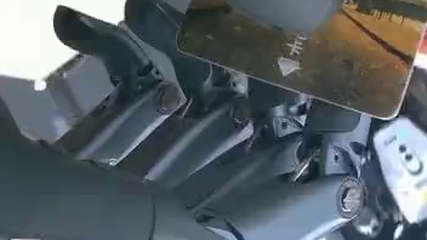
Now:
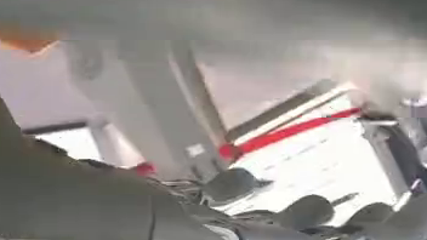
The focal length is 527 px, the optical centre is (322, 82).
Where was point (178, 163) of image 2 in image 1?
out of view
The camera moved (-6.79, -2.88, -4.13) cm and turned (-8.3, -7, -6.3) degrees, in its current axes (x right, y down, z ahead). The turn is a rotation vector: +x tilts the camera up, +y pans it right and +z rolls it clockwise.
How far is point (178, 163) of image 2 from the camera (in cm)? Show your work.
In image 1: out of view, so can't triangulate
Estimated depth ≈ 149.2 cm
